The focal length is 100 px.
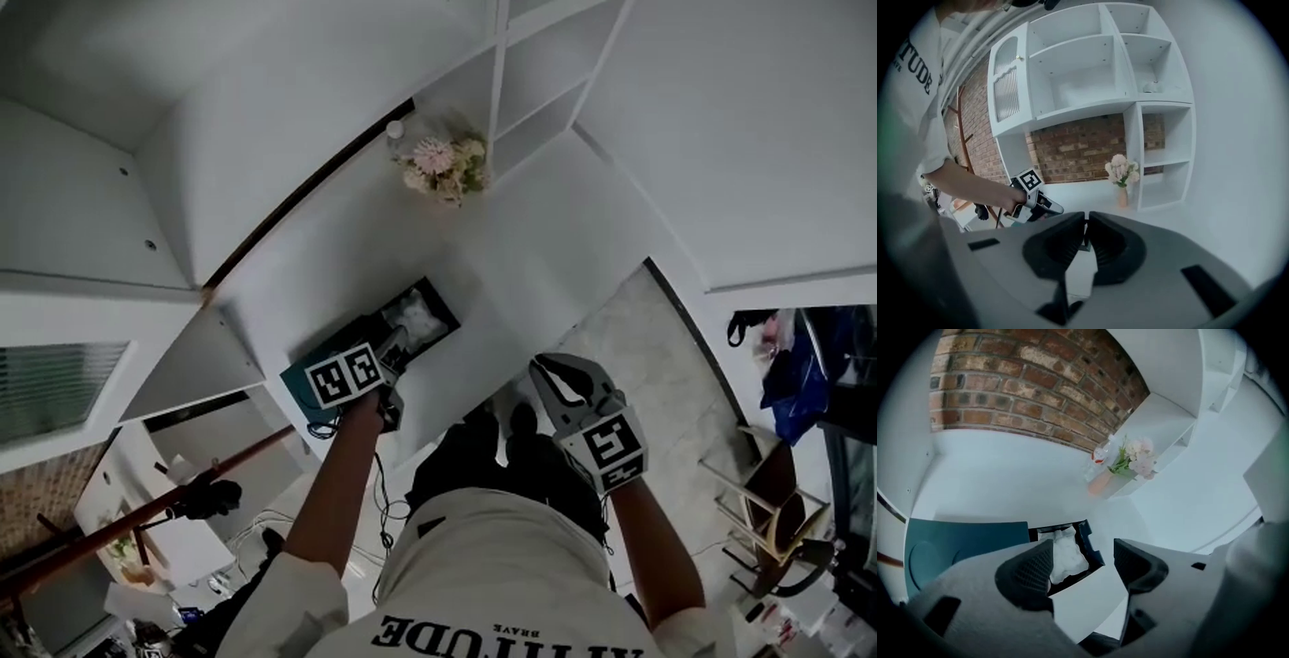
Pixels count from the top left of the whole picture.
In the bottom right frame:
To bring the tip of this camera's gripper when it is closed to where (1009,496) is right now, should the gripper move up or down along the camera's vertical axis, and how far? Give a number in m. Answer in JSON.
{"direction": "up", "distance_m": 0.046}

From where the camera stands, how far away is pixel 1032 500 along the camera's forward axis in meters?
0.252

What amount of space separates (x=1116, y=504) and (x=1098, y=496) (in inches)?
4.89

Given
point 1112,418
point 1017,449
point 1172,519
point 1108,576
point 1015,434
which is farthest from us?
point 1172,519

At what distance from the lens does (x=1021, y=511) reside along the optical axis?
8.62 inches

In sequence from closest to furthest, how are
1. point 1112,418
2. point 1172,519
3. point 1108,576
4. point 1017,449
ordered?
point 1108,576 → point 1017,449 → point 1112,418 → point 1172,519

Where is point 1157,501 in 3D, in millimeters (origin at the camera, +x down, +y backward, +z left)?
(52, -537, -469)

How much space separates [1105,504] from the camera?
439mm

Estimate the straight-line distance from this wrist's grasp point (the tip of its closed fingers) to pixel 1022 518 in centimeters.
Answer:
19.1

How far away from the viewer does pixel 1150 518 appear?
0.566 metres

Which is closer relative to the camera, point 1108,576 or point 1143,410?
point 1108,576

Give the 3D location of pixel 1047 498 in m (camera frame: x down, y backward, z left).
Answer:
(0.017, -0.283, 0.111)

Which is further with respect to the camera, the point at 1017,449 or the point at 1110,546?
the point at 1110,546

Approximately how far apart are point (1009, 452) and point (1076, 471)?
27.4 centimetres

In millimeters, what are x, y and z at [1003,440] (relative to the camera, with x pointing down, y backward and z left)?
(-178, -242, 266)

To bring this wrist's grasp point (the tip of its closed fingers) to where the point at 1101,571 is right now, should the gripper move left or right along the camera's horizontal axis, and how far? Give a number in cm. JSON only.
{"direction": "right", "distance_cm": 4.5}

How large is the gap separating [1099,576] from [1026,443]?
1.614 ft

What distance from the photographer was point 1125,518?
19.04 inches

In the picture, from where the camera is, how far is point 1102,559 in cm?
21.0

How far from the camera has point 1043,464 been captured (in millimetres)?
325

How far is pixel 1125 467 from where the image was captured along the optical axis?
0.952ft

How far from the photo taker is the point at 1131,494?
0.663 m

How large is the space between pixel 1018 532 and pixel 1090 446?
1.787 ft

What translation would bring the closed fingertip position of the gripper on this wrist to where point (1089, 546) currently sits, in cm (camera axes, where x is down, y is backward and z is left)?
(8.5, -12.8, -0.5)

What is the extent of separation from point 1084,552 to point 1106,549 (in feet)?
0.332

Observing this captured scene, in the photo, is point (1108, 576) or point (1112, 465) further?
point (1112, 465)

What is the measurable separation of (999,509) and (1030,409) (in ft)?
1.129
